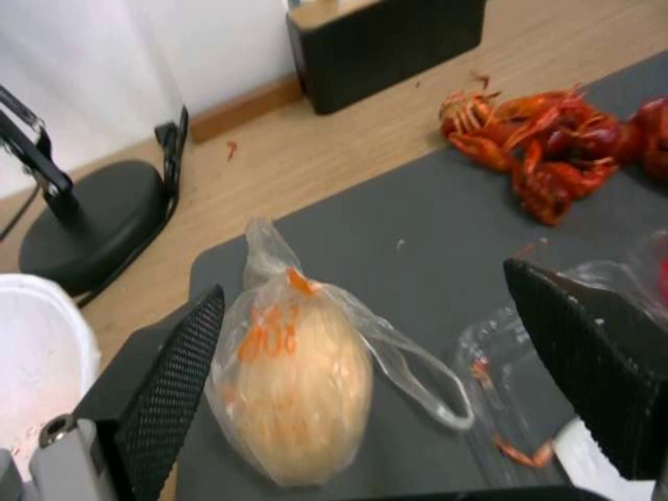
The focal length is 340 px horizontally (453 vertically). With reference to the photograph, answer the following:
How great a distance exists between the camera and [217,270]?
1.115 feet

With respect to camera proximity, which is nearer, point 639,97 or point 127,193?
point 639,97

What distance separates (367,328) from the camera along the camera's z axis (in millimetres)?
251

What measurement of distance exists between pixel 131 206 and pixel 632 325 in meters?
0.45

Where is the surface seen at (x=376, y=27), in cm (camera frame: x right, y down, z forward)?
(5.3, -21.2, 42.6)

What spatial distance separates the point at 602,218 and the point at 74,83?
61.1 centimetres

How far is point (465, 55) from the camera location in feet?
1.57

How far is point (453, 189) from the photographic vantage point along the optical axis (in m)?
0.32

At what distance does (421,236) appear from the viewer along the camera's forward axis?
0.30m

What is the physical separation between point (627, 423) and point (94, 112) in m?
0.60

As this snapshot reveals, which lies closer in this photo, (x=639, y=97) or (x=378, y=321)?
(x=378, y=321)

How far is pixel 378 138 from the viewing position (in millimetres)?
408

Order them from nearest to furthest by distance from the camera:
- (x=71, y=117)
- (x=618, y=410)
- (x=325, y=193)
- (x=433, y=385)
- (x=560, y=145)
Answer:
1. (x=618, y=410)
2. (x=433, y=385)
3. (x=560, y=145)
4. (x=325, y=193)
5. (x=71, y=117)

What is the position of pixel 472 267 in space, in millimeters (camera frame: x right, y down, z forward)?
(110, 9, 269)

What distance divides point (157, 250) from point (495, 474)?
1.186ft

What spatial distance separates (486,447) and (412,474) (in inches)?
1.70

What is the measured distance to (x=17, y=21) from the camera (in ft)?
1.35

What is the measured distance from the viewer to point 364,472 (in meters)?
0.20

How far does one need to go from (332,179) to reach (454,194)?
13.3cm

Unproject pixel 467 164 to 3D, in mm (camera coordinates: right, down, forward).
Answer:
(133, -66, 338)

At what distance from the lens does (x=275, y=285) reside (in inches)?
8.83

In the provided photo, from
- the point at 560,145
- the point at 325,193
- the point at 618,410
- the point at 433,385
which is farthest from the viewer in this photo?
the point at 325,193
